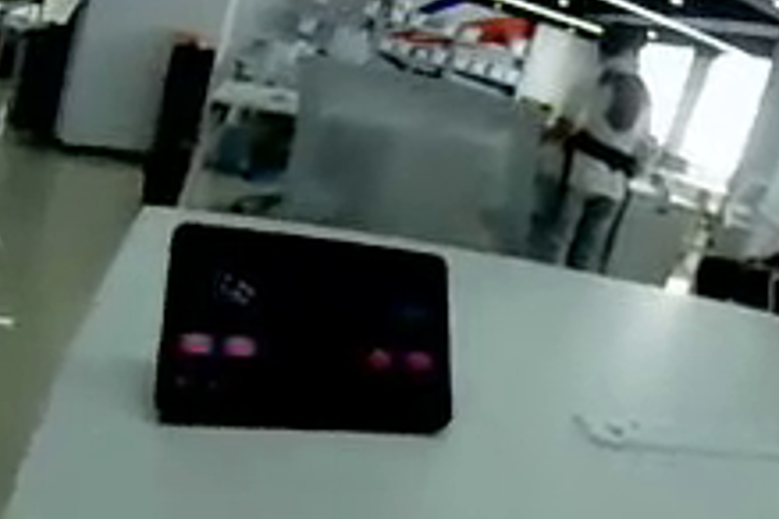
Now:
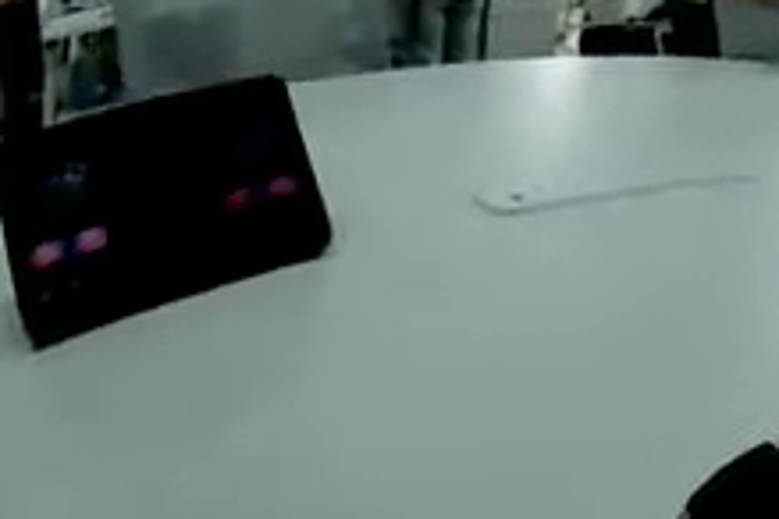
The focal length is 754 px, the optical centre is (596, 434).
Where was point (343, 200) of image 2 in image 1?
[466, 387]
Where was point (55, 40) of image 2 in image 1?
[221, 103]
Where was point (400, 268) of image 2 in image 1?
[502, 469]
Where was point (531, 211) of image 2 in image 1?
[627, 447]
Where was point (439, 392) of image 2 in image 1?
out of view
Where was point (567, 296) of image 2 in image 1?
out of view
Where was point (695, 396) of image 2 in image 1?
out of view
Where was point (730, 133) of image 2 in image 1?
out of view
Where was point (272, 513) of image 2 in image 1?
out of view
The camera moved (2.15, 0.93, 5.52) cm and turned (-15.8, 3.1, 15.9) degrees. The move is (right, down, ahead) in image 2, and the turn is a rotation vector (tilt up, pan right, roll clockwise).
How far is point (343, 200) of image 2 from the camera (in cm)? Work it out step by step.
Match in image 1: (466, 387)
Lens distortion: too large to triangulate
Depth ≈ 58.5 cm
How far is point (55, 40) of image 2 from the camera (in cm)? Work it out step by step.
Match in image 1: (221, 103)
Lens distortion: too large to triangulate
Depth ≈ 219.4 cm
